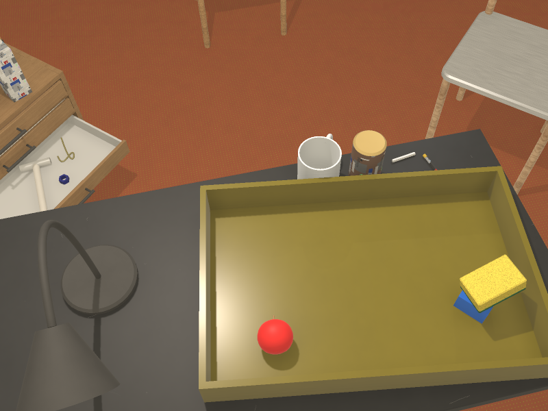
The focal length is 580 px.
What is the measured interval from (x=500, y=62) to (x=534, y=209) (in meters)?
0.59

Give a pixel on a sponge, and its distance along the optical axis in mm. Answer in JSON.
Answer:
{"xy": [492, 283], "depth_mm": 994}

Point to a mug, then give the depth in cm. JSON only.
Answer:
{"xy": [318, 158], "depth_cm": 123.2}

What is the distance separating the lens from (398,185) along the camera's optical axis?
3.823 ft

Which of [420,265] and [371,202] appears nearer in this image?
[420,265]

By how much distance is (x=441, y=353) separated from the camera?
1.01 metres

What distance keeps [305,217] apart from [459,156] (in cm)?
37.6

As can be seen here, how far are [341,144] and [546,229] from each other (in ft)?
2.83

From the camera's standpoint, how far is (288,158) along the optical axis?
2.41 m

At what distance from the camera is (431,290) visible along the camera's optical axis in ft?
3.55

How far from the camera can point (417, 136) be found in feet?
8.06

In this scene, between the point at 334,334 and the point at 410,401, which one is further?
the point at 334,334

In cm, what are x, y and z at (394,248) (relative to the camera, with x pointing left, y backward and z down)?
(-23.6, -113.3, 8.5)

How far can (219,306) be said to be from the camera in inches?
42.23

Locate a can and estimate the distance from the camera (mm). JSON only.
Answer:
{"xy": [367, 153], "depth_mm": 1118}

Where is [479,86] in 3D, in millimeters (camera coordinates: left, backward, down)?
(-702, -1977, -407)

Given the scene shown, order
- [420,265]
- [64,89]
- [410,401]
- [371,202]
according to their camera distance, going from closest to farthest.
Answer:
[410,401], [420,265], [371,202], [64,89]

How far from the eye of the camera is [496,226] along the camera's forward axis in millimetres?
1157

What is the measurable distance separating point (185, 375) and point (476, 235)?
620mm

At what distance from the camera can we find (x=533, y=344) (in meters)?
1.02
